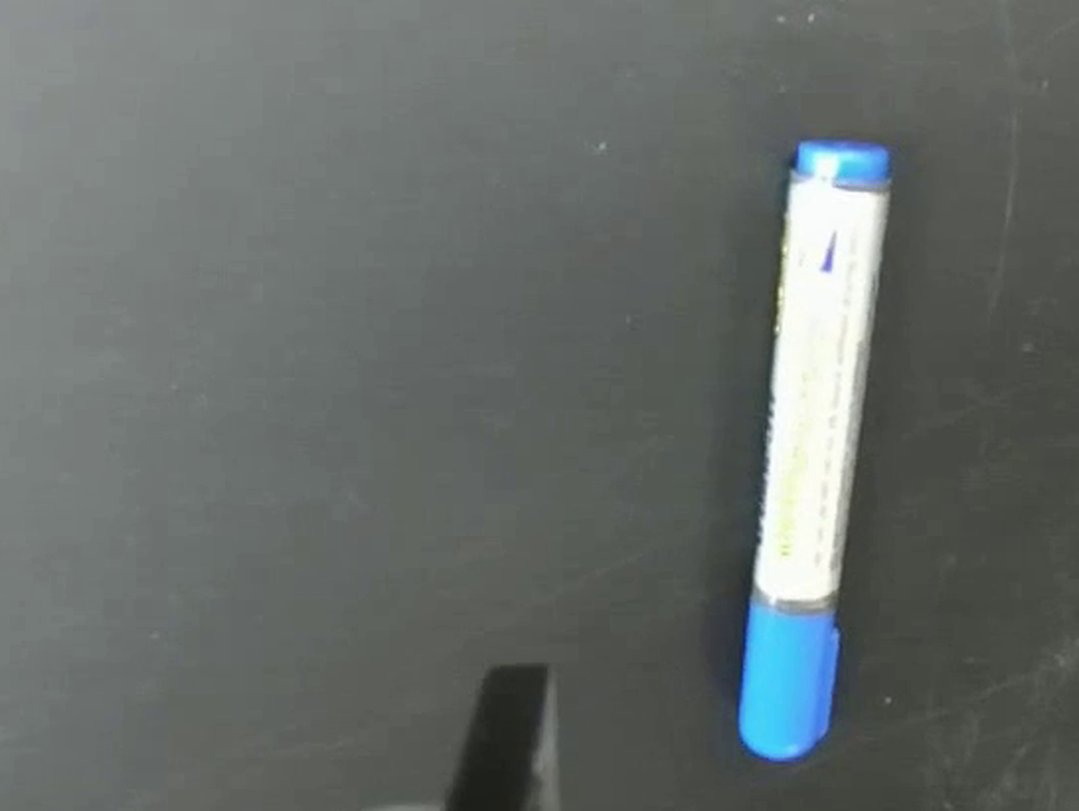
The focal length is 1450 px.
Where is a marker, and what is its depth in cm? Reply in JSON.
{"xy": [836, 188], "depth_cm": 27.8}
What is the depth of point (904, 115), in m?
0.28
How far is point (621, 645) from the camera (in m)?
0.32
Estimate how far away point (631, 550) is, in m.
0.31
